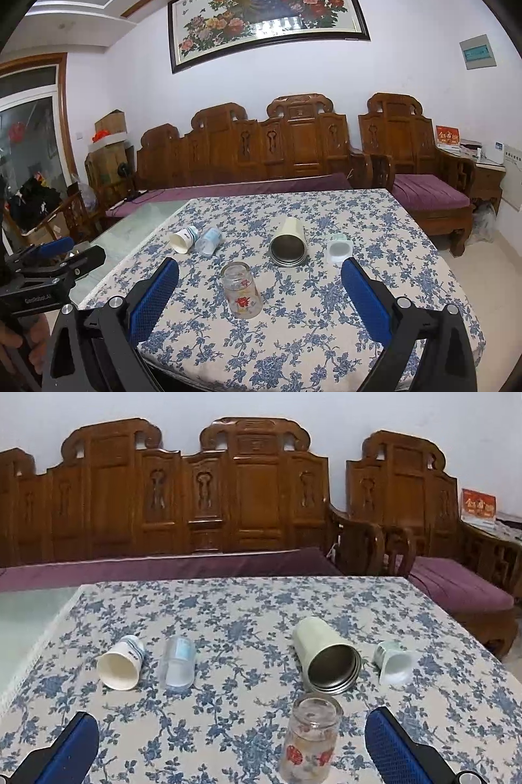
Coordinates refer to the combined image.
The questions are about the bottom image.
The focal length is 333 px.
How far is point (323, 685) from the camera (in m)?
0.51
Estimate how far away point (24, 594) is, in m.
0.87
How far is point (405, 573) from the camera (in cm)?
104.6
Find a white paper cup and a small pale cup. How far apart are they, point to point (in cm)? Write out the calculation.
White paper cup: at (120, 663), depth ≈ 49.5 cm
Small pale cup: at (393, 661), depth ≈ 50.6 cm
Gap in the image plane ≈ 44.4 cm
Depth gap = 50.6 − 49.5 = 1.1 cm
Total distance = √(gap in the image plane² + depth gap²) = √(44.4² + 1.1²) = 44.4 cm
